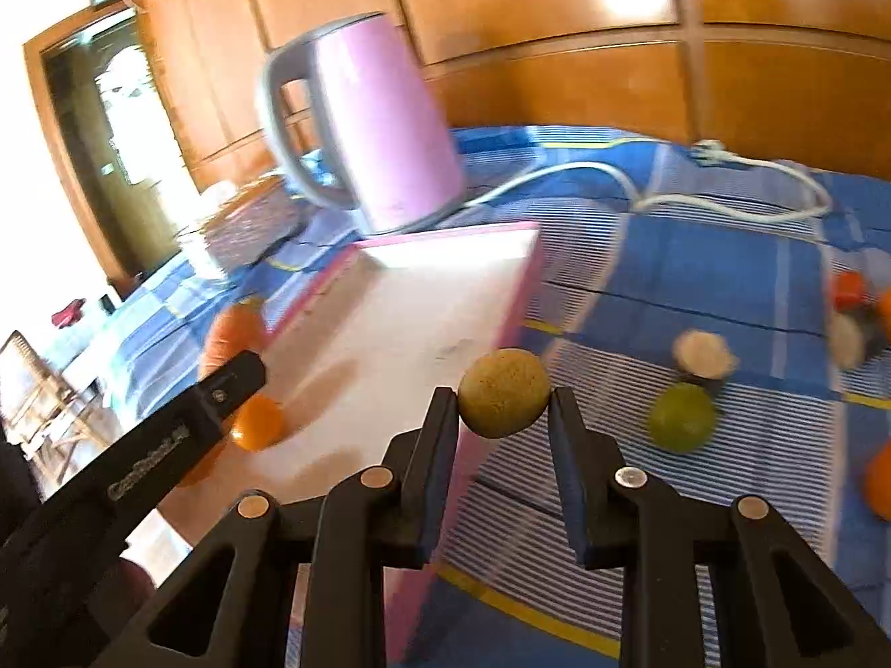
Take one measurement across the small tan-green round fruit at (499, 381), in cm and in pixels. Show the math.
True size ≈ 2.4 cm
Endpoints: (489, 353), (518, 432)
Size in pixels = √((518 - 489)² + (432 - 353)²) = 84 px
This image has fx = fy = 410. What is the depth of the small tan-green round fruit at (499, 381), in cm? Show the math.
Depth = focal length × true size / size in pixels = 410 × 2.4 / 84 = 11.7 cm
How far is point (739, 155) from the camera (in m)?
0.411
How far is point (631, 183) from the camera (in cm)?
40.9
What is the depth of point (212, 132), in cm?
95.6
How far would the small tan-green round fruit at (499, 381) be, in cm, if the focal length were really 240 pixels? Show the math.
Depth = focal length × true size / size in pixels = 240 × 2.4 / 84 = 6.9 cm
